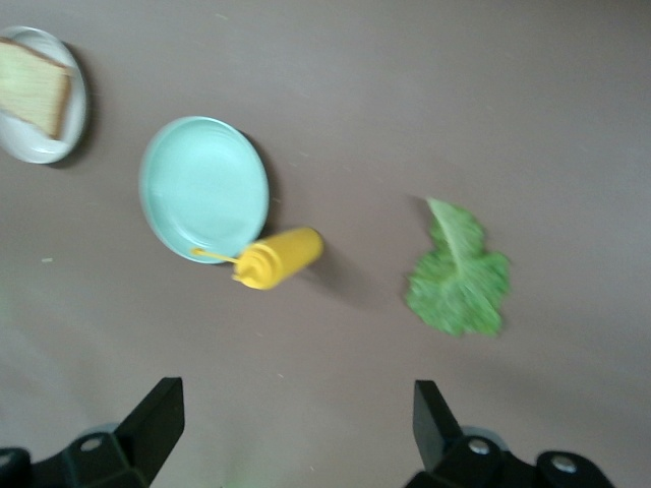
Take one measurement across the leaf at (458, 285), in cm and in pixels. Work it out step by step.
Actual size ~ 14.2 cm
Edges: (447, 332), (475, 218)
Apparent size = sqrt((475 - 447)**2 + (332 - 218)**2) = 117 px
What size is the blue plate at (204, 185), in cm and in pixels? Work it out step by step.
Actual size ~ 19.8 cm
Edges: (204, 117), (204, 262)
Apparent size = 262 - 117 = 145 px
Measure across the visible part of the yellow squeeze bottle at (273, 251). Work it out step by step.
Actual size ~ 4.6 cm
Edges: (265, 238), (288, 276)
Apparent size = sqrt((288 - 265)**2 + (276 - 238)**2) = 44 px
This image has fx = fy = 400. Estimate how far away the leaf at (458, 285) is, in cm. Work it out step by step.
Depth = focal length * actual size / apparent size = 400 * 14.2 / 117 = 48.5 cm
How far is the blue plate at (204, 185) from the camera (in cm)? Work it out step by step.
Depth = focal length * actual size / apparent size = 400 * 19.8 / 145 = 54.6 cm
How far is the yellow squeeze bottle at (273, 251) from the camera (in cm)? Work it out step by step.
Depth = focal length * actual size / apparent size = 400 * 4.6 / 44 = 41.8 cm
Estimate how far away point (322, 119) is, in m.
0.491
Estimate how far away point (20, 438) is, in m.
0.798
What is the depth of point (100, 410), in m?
0.712
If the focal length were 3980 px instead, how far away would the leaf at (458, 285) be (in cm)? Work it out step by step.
Depth = focal length * actual size / apparent size = 3980 * 14.2 / 117 = 483.0 cm
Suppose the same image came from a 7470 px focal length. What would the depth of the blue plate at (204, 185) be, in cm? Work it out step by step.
Depth = focal length * actual size / apparent size = 7470 * 19.8 / 145 = 1020.0 cm
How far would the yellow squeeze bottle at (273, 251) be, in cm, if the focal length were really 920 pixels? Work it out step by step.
Depth = focal length * actual size / apparent size = 920 * 4.6 / 44 = 96.2 cm
